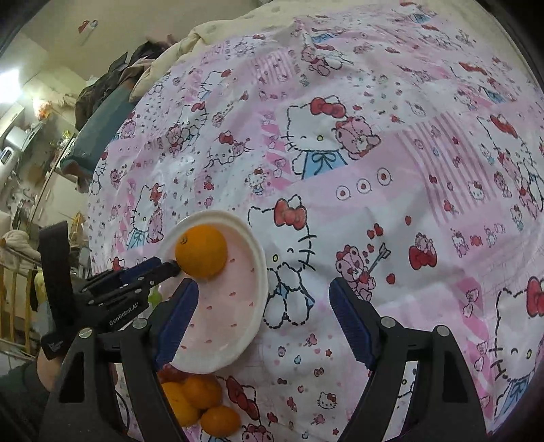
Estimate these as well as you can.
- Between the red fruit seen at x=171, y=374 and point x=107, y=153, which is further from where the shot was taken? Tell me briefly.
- That's point x=107, y=153.
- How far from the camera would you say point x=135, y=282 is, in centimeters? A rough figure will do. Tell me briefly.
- I'd estimate 17 cm.
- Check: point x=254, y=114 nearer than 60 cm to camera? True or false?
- true
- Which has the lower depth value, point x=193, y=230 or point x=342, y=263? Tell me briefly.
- The closer one is point x=342, y=263.
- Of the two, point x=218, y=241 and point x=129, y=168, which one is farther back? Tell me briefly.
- Point x=129, y=168 is further away.
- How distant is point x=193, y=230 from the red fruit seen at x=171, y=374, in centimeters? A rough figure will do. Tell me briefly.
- Best guess: 19 cm.
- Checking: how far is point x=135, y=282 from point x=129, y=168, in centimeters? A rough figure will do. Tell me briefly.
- I get 39 cm.
